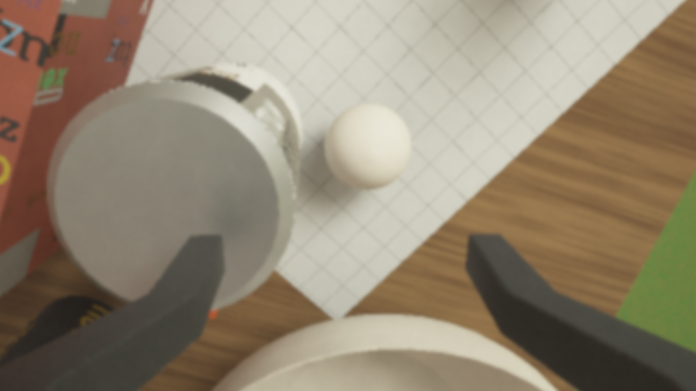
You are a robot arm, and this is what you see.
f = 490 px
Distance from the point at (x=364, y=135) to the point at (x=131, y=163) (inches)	4.3
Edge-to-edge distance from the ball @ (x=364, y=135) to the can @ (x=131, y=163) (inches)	0.4
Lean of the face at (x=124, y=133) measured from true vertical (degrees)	90
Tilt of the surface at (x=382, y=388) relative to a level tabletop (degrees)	0
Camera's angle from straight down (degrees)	18
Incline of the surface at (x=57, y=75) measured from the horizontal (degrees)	90
